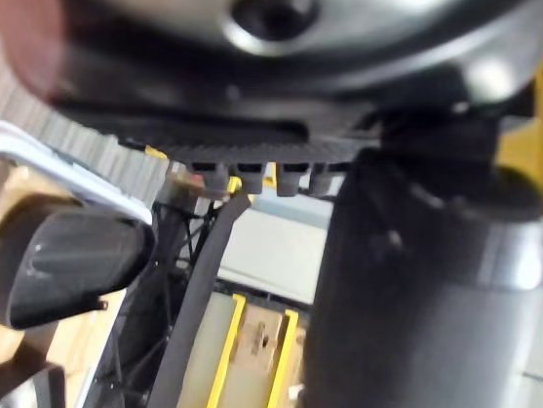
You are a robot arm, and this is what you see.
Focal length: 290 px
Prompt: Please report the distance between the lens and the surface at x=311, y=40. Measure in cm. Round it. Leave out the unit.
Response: 4

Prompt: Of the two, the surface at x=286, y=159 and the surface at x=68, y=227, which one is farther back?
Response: surface at x=68, y=227

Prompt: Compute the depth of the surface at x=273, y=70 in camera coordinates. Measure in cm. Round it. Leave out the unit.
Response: 4

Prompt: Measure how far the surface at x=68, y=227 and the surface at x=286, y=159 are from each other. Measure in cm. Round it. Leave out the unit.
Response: 38

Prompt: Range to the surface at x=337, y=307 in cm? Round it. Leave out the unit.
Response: 5

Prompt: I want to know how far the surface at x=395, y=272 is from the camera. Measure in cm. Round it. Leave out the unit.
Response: 4

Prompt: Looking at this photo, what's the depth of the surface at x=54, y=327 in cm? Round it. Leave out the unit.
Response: 41

